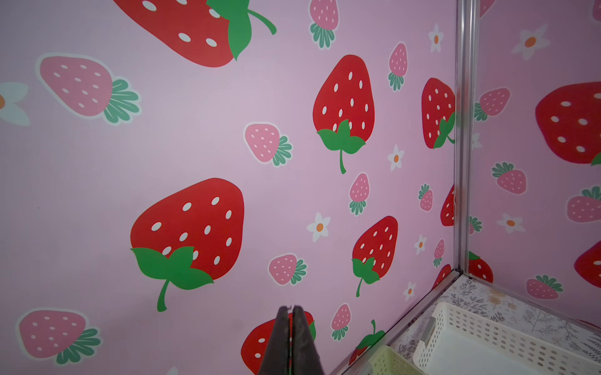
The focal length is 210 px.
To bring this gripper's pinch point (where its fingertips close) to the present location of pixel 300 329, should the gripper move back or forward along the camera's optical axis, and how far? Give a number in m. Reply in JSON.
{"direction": "back", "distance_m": 0.020}

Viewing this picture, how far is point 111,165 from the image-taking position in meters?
0.287

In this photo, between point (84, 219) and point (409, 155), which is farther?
point (409, 155)

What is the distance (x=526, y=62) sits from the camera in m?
0.498

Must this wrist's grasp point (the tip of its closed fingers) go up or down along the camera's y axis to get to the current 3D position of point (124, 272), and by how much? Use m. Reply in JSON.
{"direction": "down", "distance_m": 0.054}

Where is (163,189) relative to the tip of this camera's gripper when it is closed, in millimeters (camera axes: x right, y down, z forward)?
(-193, -61, 226)

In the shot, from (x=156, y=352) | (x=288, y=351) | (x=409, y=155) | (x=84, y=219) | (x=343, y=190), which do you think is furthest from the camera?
(x=409, y=155)

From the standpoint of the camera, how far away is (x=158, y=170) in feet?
1.027

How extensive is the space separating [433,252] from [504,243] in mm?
199

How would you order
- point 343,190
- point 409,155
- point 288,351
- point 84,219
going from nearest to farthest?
point 288,351 → point 84,219 → point 343,190 → point 409,155

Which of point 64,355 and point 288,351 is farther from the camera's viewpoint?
point 64,355

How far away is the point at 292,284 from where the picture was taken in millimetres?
467

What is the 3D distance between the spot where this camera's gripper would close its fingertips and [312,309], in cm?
46.3

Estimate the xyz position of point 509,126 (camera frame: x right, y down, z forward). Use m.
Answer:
(0.583, -0.177, 0.562)

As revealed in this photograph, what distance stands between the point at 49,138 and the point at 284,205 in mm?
336

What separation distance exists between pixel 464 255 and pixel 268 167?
821 millimetres

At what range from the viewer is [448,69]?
0.584 metres

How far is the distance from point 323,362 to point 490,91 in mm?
815

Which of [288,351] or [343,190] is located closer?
[288,351]

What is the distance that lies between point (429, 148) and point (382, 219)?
246 millimetres

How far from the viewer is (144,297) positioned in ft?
1.087

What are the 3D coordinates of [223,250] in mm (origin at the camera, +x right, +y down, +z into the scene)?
(-123, 90, 379)

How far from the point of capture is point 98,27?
0.850 ft

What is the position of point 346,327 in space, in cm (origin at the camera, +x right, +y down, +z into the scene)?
(15.2, 33.3, 57.3)

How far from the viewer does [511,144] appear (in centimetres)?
57.1

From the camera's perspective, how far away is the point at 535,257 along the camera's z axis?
23.94 inches

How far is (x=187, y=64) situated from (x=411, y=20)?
51.0 cm
